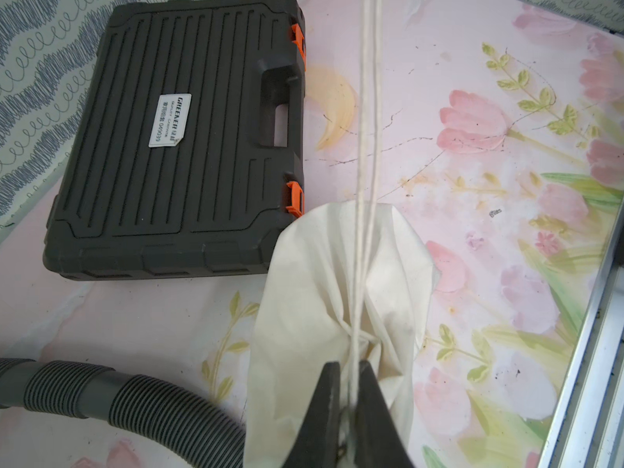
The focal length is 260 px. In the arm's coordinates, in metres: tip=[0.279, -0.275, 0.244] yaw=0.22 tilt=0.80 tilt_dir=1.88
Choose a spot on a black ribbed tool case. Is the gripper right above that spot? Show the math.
Black ribbed tool case: at (171, 141)
Going straight down, the gripper lands at: (363, 339)
Gap right in the image ≈ -0.217 m
Gap up in the image ≈ 0.206 m
Image right, in the arm's axes = (cos(yaw), sin(yaw)) = (cos(0.22), sin(0.22)) = (0.976, 0.218)
Image up, in the arm's axes = (-sin(yaw), cos(yaw)) = (-0.218, 0.976)
Move = gap right * image right + gap up * image up = -0.217 * (0.976, 0.218) + 0.206 * (-0.218, 0.976) = (-0.257, 0.154) m
New position = tip + move = (0.279, -0.275) + (-0.257, 0.154) = (0.022, -0.121) m
Length of the move = sqrt((-0.257)^2 + 0.154^2) = 0.300 m
Lined up (within 0.02 m)? 0.300 >= 0.02, so no
